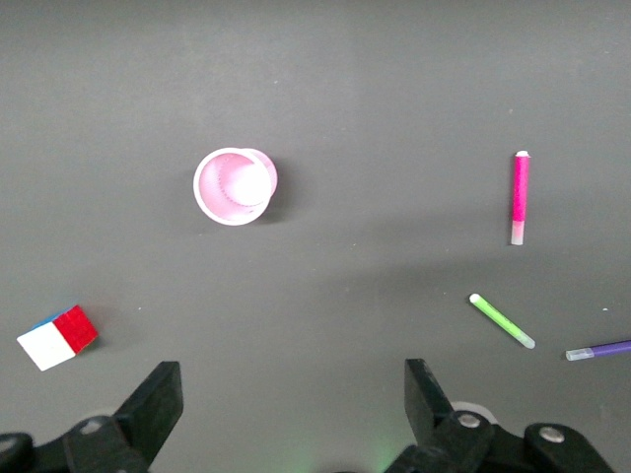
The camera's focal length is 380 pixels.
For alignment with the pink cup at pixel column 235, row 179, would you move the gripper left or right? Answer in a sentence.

The side of the gripper that the pink cup at pixel column 235, row 179 is on is the left.

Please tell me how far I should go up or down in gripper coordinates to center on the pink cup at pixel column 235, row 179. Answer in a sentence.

The gripper's vertical error to the pink cup at pixel column 235, row 179, expressed in its own frame, is 4.5 inches up.

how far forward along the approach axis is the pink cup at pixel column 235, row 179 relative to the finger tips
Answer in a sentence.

The approach-axis offset between the TCP and the pink cup at pixel column 235, row 179 is 15.1 inches.

